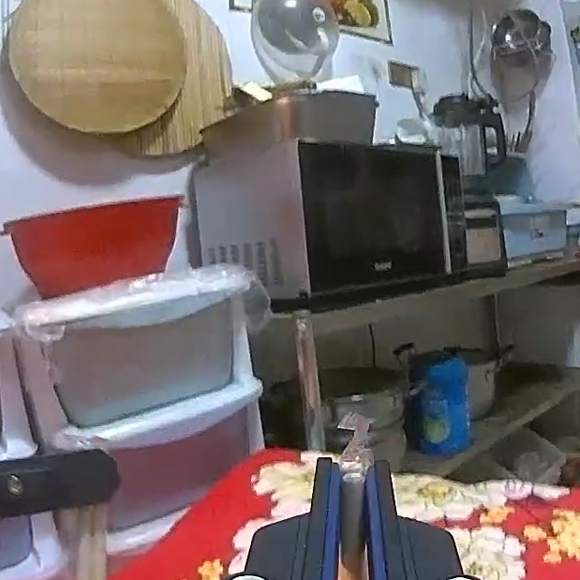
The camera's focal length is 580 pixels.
How long is the microwave at (333,221), as best you can tell?
Answer: approximately 55.9 cm
For my lab report, what is the width of the microwave at (333,221)?
Answer: approximately 27.5 cm
For my depth test, please say which of the microwave at (333,221) and the red bowl at (82,246) is the farther object.
Answer: the microwave
Q: distance between the microwave at (333,221) and the red bowl at (82,246)?
Answer: approximately 41.5 cm
